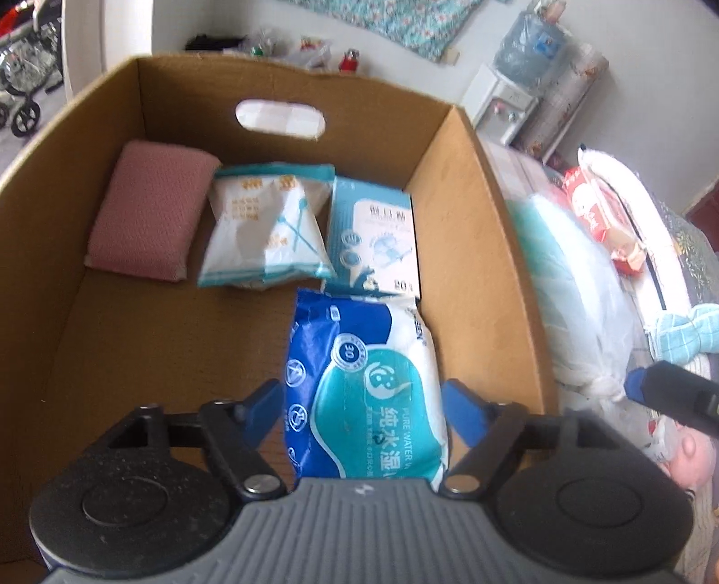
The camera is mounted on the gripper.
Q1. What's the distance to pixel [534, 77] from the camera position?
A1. 49.0 inches.

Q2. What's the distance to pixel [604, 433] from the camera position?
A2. 2.7 inches.

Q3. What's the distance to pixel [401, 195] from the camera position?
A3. 11.3 inches.

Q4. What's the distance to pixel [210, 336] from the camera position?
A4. 7.9 inches.

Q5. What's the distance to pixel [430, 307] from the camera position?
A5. 8.8 inches.

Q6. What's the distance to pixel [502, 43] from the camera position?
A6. 48.2 inches.

